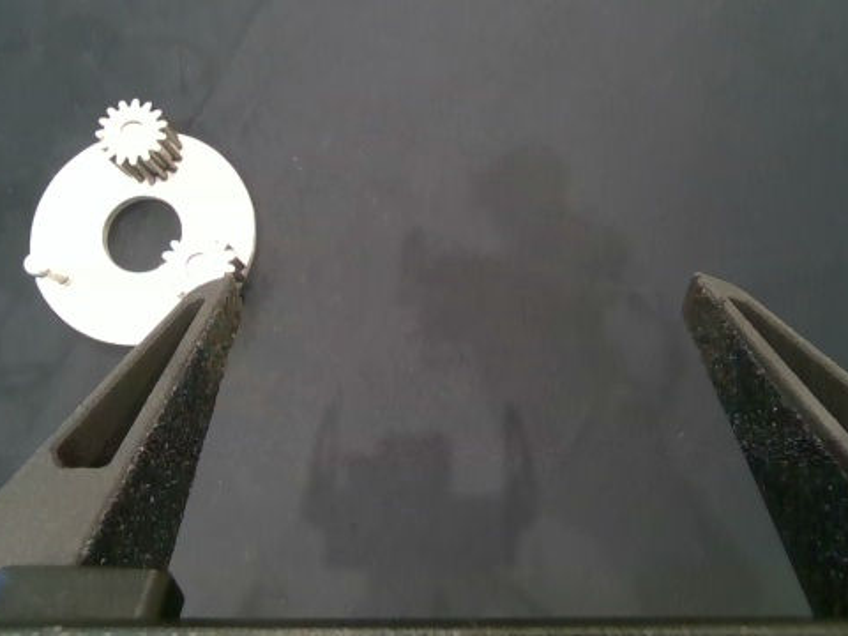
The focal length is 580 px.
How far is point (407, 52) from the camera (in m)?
0.383
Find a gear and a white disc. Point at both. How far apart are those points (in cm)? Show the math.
Gear: at (140, 140), depth ≈ 33.7 cm
White disc: at (112, 301), depth ≈ 34.8 cm
Offset across the image ≈ 9.7 cm
Depth offset = 34.8 - 33.7 = 1.1 cm
Distance = √(offset across the image² + depth offset²) = √(9.7² + 1.1²) = 9.8 cm
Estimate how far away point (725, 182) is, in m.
0.367
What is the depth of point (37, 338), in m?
0.348
